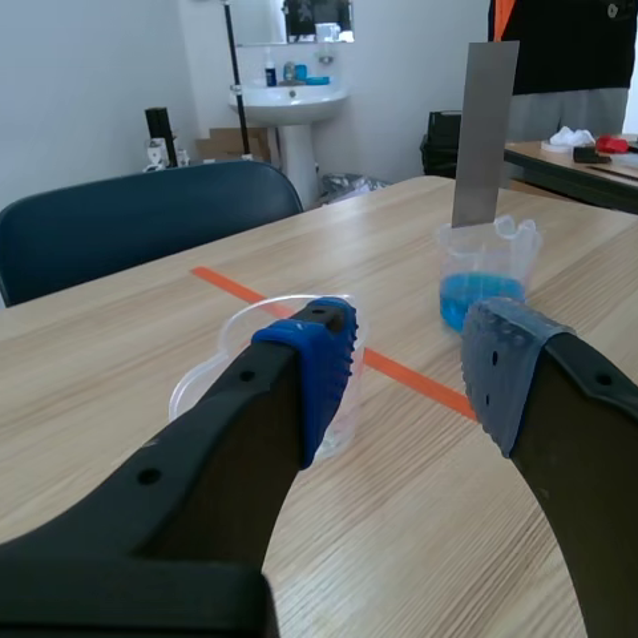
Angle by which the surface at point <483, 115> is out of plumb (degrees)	21
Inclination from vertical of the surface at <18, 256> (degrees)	33
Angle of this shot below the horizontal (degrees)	29
